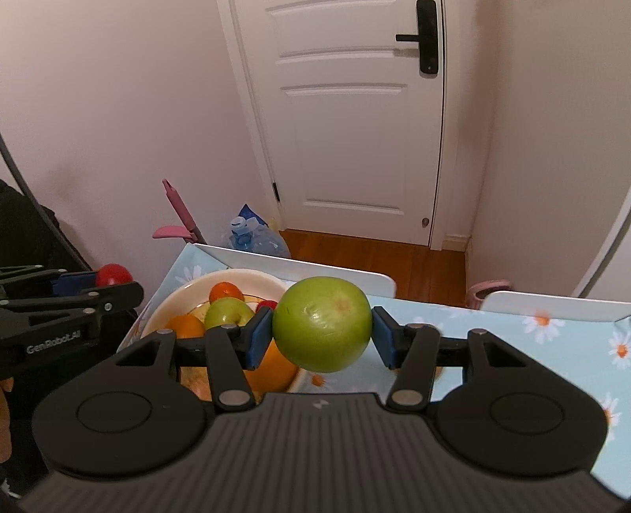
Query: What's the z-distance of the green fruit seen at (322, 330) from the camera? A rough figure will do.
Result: Approximately 12cm
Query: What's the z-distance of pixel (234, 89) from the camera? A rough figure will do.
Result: Approximately 109cm
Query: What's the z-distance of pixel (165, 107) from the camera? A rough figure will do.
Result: Approximately 78cm
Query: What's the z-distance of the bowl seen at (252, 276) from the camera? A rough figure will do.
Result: Approximately 34cm
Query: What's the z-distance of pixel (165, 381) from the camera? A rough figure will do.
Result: Approximately 6cm
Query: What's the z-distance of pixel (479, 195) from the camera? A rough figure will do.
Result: Approximately 111cm
